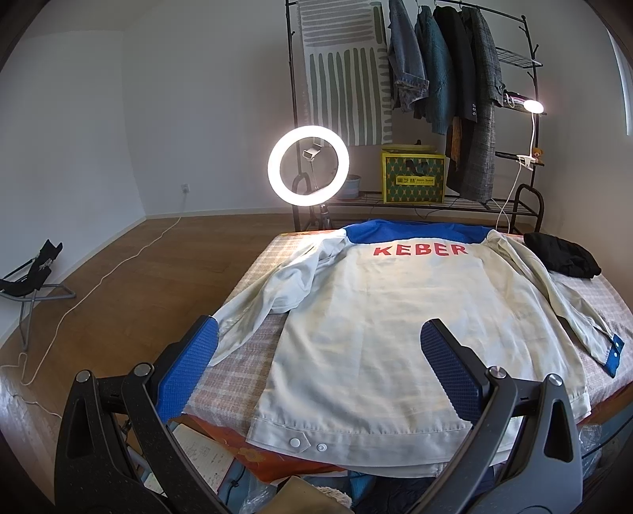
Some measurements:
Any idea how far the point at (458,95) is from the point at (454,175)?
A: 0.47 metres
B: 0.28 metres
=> A: 0.47 metres
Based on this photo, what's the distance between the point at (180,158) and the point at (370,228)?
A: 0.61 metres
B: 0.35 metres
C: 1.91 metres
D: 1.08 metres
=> C: 1.91 metres
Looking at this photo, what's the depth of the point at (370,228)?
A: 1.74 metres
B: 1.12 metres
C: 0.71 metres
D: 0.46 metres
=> C: 0.71 metres
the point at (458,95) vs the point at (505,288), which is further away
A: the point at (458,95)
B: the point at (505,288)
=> A: the point at (458,95)
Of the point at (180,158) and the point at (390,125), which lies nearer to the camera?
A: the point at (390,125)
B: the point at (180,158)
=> A: the point at (390,125)
